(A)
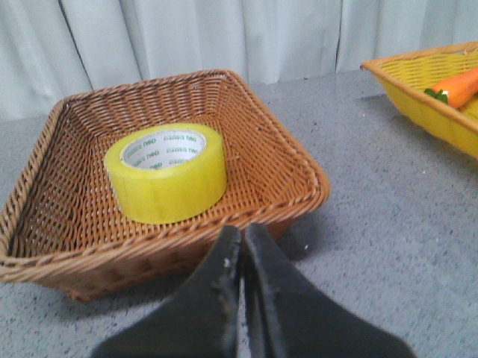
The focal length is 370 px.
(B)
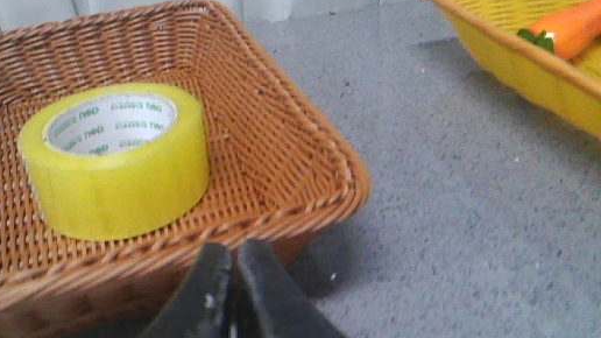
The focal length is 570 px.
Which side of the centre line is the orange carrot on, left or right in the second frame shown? right
